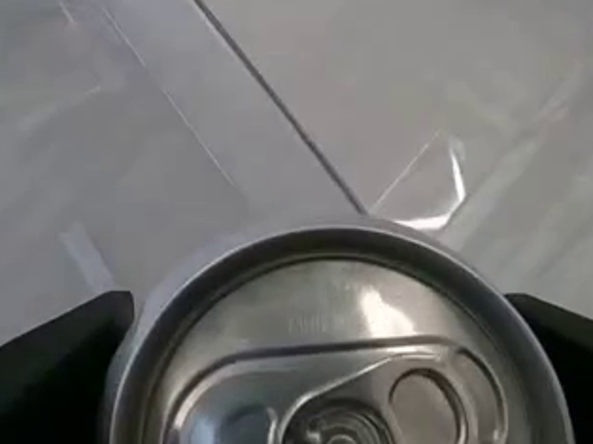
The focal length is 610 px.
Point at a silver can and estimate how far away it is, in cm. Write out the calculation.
Location: (335, 416)
Edges: (110, 384), (558, 384)
Apparent span = 558 - 110 = 448 px
Real span ≈ 6.0 cm
Depth = focal length · real span / apparent span = 610 · 6.0 / 448 = 8.2 cm
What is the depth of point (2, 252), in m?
0.24
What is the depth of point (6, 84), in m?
0.26
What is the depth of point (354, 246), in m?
0.09
